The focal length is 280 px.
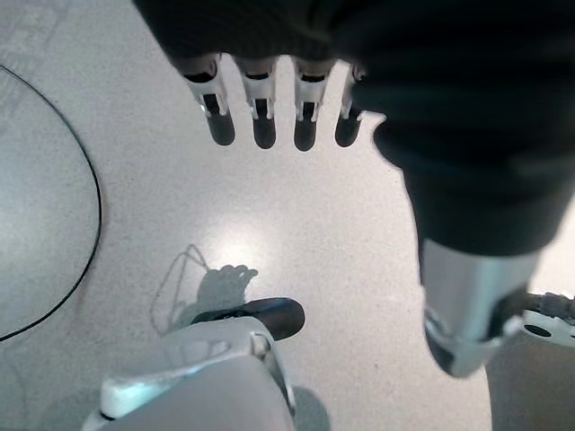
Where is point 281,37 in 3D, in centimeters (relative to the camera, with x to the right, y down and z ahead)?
(-0.3, -5.1, 7.4)

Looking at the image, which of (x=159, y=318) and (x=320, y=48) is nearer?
(x=320, y=48)

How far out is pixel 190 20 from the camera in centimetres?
7.2

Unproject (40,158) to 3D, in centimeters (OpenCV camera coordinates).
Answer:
(-46.1, -13.4, 51.1)

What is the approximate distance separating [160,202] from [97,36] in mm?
411

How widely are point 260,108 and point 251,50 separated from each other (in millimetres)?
86

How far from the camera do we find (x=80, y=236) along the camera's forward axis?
0.488 m

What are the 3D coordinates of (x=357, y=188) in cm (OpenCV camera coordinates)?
(14.0, -9.7, 61.8)

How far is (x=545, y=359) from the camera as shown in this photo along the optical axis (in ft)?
1.934

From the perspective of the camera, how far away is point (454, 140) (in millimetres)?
61

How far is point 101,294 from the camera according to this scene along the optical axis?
469 mm

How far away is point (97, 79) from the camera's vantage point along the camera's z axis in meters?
0.574

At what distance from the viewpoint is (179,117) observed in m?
0.586

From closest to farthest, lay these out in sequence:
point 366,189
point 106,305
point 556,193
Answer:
point 556,193, point 106,305, point 366,189

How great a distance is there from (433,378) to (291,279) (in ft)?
1.074

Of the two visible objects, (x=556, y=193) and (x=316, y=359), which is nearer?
(x=556, y=193)

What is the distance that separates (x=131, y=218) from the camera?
51.1cm

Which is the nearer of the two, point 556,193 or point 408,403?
point 556,193

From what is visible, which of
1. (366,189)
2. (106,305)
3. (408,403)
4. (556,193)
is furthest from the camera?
(366,189)

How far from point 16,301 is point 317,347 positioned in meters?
0.498

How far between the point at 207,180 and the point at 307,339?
359 millimetres

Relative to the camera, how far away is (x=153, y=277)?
0.490m

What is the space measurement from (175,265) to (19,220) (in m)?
0.271
